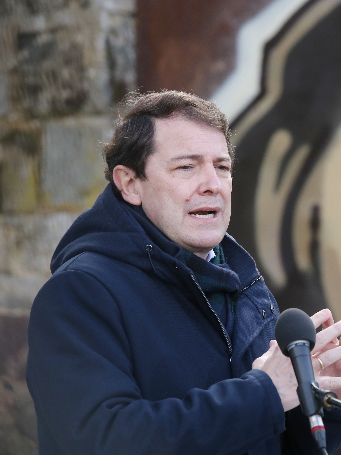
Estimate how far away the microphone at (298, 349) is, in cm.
436.0
